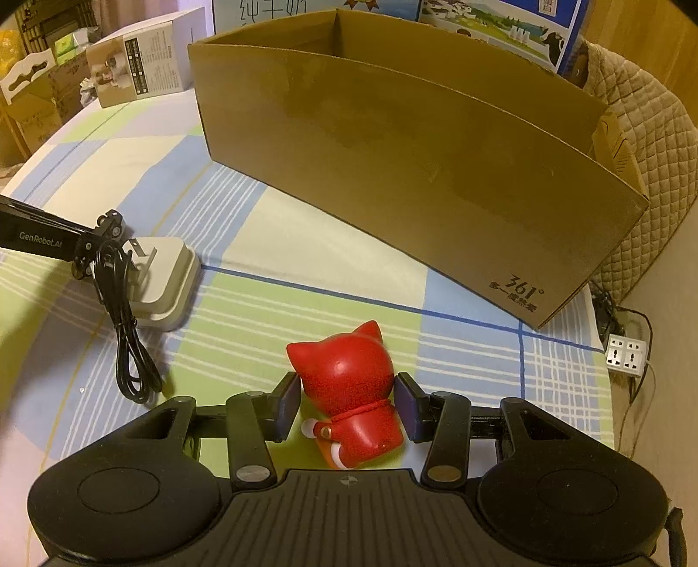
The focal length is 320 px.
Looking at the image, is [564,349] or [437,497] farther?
[564,349]

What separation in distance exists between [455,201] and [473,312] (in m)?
0.08

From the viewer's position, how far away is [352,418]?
126 mm

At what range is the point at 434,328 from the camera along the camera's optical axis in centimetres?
20.5

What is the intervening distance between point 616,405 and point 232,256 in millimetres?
747

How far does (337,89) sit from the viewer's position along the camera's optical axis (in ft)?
0.51

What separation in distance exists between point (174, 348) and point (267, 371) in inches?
2.49

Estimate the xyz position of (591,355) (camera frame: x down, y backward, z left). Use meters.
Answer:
(0.041, -0.200, -0.189)

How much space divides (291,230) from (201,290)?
0.08 m

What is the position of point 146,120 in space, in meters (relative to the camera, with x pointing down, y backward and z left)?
(-0.255, -0.339, 0.283)

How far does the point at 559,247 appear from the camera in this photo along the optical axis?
0.493ft

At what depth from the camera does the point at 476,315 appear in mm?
212

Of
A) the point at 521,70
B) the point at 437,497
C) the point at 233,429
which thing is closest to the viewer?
the point at 437,497

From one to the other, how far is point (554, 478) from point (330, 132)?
203 mm

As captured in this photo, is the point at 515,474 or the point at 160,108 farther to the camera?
the point at 160,108

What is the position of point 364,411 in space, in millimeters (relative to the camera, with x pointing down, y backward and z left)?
(44, -127, -6)

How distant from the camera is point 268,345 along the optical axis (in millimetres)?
191

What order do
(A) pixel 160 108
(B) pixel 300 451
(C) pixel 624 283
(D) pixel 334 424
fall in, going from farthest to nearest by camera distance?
(C) pixel 624 283, (A) pixel 160 108, (B) pixel 300 451, (D) pixel 334 424

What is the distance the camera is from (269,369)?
0.18 m

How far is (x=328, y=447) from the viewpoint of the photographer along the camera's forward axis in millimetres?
130

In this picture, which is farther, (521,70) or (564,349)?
(521,70)

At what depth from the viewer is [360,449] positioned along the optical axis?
122 millimetres

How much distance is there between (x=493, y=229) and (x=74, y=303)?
0.30 meters
